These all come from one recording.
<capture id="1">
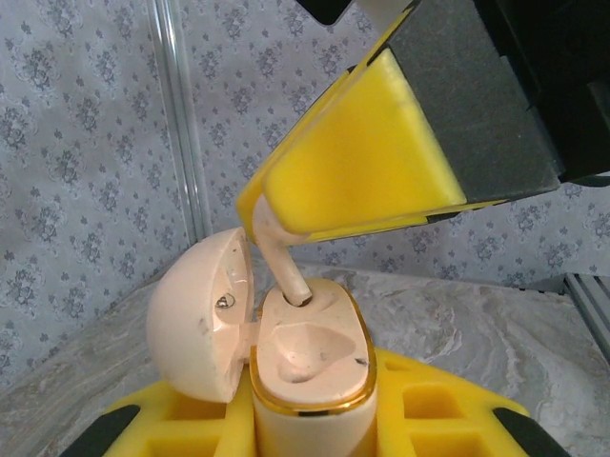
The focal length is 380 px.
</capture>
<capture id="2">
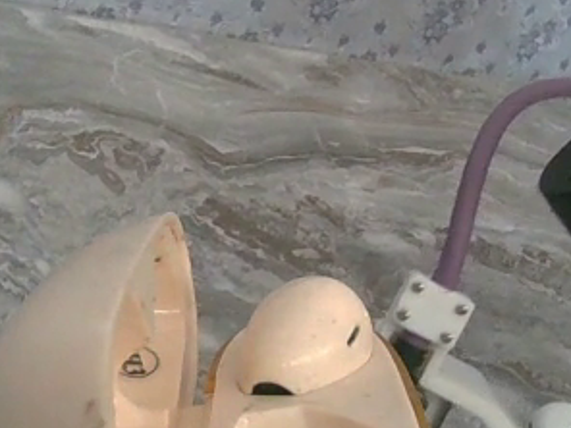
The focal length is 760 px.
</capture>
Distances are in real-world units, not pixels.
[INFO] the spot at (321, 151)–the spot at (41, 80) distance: 0.178 m
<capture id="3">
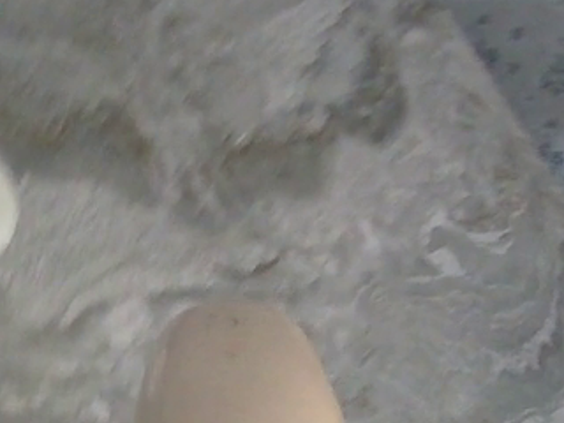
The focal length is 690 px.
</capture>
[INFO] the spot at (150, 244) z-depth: 0.282 m
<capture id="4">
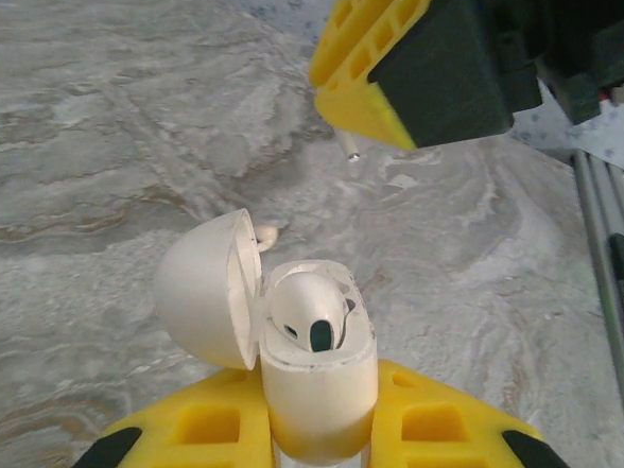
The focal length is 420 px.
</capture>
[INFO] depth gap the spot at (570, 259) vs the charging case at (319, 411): 0.333 m
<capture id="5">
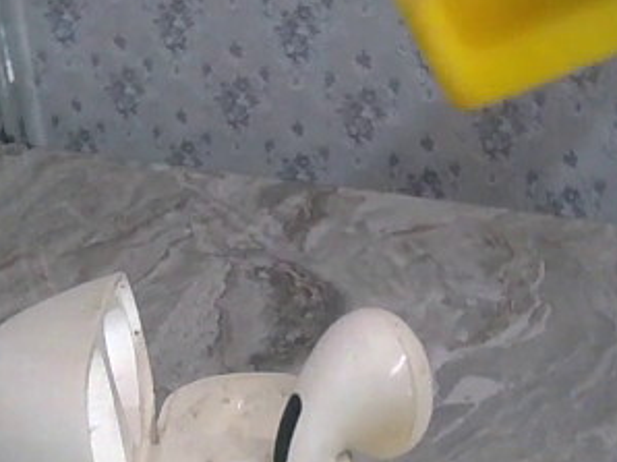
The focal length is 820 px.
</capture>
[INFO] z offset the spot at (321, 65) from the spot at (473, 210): 0.095 m
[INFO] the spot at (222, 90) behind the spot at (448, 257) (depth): 0.200 m
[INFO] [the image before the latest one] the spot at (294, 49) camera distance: 0.555 m
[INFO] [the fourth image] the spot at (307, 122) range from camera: 0.431 m
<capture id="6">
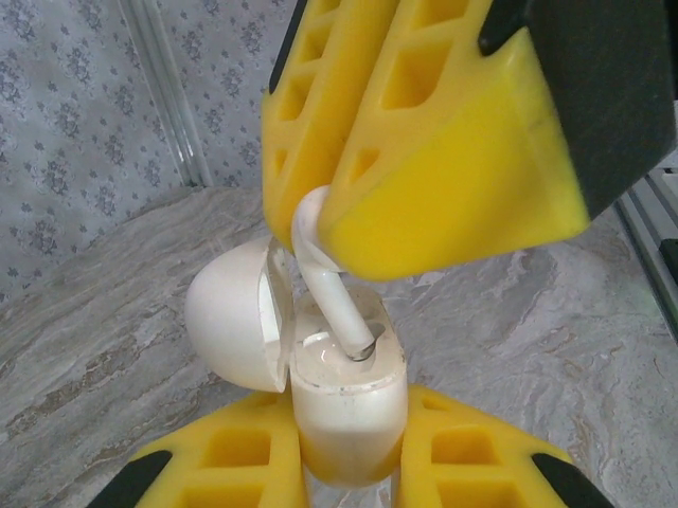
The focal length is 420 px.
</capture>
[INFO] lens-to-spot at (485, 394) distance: 0.310 m
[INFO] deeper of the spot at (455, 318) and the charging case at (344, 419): The spot at (455, 318)
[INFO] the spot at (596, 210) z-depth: 0.066 m
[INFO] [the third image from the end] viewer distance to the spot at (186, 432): 0.066 m
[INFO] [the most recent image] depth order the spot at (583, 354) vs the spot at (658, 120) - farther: The spot at (583, 354)
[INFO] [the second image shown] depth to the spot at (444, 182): 0.533 m
